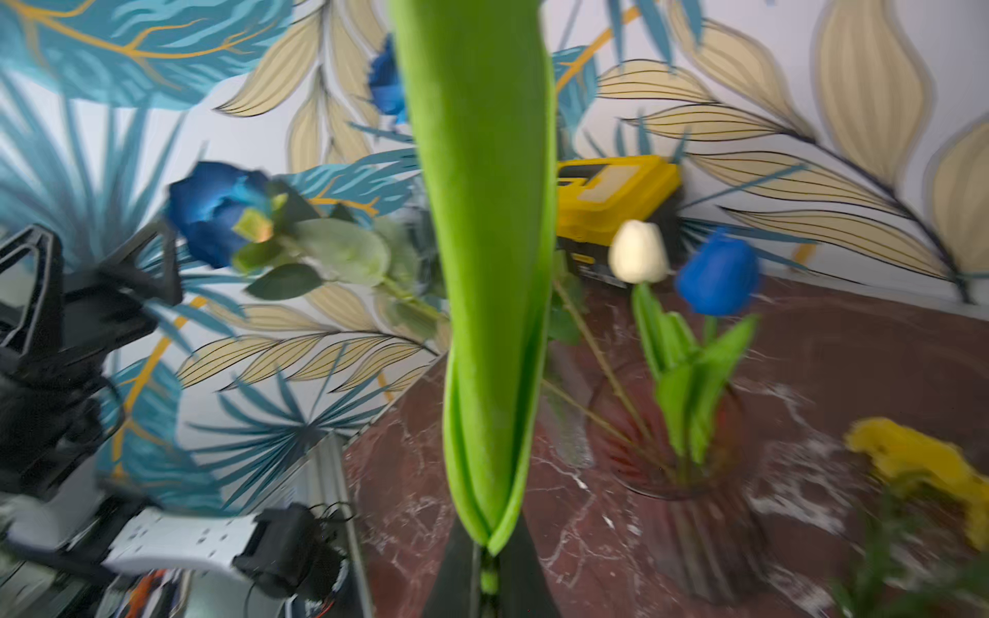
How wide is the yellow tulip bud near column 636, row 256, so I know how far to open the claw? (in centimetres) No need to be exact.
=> 4 cm
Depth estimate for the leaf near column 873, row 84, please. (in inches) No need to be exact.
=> 14 in
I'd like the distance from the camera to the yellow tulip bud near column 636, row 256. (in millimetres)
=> 250 mm
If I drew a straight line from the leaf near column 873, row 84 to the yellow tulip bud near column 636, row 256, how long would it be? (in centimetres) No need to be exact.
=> 35 cm
